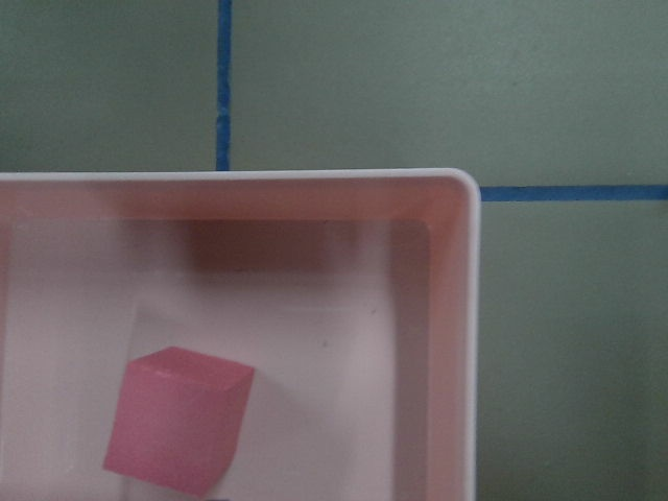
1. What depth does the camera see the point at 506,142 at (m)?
About 0.330 m
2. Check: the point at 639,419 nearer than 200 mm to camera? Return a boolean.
False
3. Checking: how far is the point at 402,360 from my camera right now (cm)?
About 32.4 cm
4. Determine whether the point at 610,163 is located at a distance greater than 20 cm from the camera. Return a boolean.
True
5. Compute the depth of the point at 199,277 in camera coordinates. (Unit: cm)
About 33.9 cm
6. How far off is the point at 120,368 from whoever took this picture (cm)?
About 34.0 cm
